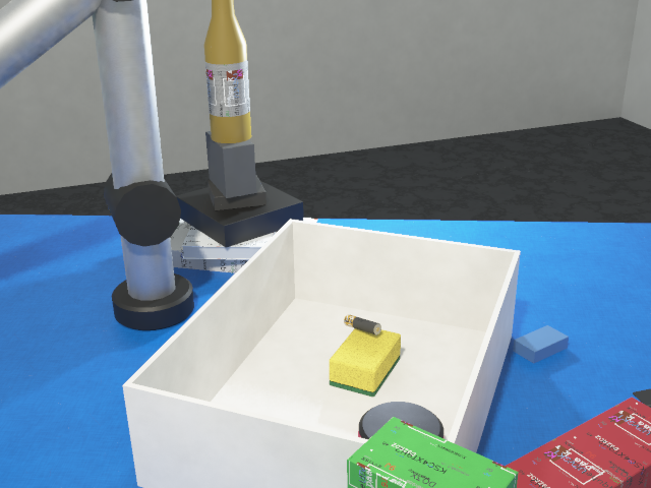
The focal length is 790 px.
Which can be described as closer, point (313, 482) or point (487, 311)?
point (313, 482)

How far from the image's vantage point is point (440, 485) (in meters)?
0.524

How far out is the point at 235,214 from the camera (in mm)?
1157

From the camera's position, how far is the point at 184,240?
3.809 ft

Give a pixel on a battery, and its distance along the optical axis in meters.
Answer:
[362,324], 0.936 meters

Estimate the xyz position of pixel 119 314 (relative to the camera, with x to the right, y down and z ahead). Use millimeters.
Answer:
(-273, 94, 1030)

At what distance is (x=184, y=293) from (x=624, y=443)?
57.3cm

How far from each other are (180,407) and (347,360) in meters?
0.248

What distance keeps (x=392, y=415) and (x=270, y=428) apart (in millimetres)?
177

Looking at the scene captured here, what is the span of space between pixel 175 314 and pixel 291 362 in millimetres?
181

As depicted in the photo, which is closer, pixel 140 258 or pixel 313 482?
pixel 313 482

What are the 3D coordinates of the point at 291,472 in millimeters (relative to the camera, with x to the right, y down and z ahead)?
(-30, 199, 684)

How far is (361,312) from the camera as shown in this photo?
105.9 cm

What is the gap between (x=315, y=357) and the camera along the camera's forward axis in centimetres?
96.3

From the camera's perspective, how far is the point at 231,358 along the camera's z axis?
92.2 cm

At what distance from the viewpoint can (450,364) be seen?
948 mm

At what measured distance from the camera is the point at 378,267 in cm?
102.9

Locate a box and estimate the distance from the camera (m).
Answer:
[239, 220], 1.137 m

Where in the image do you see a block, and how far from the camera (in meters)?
(540, 344), 0.960 meters

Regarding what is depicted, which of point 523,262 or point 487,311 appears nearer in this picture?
point 487,311
